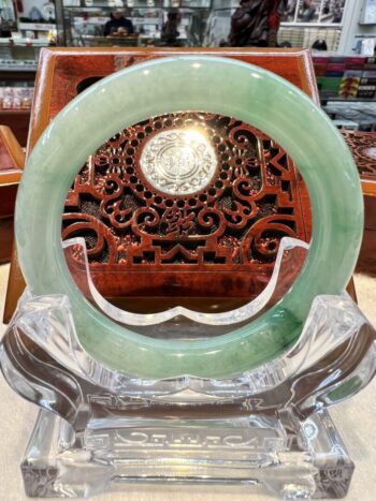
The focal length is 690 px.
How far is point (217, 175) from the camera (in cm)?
20.4
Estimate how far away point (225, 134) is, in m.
0.21
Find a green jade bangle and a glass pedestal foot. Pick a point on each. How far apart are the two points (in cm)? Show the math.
Green jade bangle: pixel (213, 98), depth ~ 14.7 cm
Glass pedestal foot: pixel (189, 454), depth ~ 15.8 cm
Offset in the image plane ~ 8.0 cm
Depth offset = 15.8 - 14.7 = 1.1 cm
Distance = sqrt(offset in the image plane**2 + depth offset**2) = sqrt(8.0**2 + 1.1**2) = 8.1 cm
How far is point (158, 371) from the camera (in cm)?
15.8
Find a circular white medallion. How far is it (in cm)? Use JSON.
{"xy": [178, 161], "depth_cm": 20.2}
